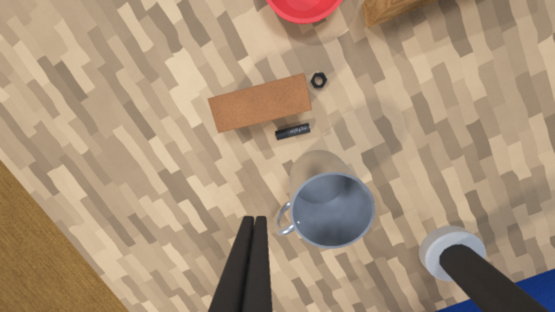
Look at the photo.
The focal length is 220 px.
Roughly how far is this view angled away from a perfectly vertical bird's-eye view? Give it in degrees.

14

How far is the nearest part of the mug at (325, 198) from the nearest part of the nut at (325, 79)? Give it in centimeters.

8.9

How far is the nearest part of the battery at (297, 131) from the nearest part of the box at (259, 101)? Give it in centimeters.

2.0

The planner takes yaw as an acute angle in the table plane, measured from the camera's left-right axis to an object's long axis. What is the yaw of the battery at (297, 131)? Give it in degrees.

14

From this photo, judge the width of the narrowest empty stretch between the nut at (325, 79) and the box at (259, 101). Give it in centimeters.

1.4

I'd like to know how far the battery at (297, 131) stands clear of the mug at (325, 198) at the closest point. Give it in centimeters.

2.9

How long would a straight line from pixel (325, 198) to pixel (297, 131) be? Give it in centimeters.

11.8

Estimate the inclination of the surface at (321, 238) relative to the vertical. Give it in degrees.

0

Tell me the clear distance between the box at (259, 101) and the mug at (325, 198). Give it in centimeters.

6.3

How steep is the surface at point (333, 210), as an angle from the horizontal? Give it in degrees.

90

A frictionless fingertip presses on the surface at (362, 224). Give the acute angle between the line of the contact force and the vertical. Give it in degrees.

89

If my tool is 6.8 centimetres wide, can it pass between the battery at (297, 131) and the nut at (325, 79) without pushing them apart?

No

